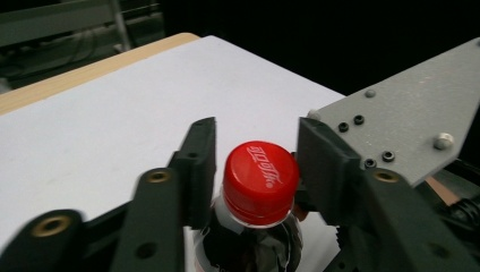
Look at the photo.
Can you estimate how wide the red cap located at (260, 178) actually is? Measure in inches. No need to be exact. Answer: 1
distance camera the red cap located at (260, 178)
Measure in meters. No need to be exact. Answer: 0.09
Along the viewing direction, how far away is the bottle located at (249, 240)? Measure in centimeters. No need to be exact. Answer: 10
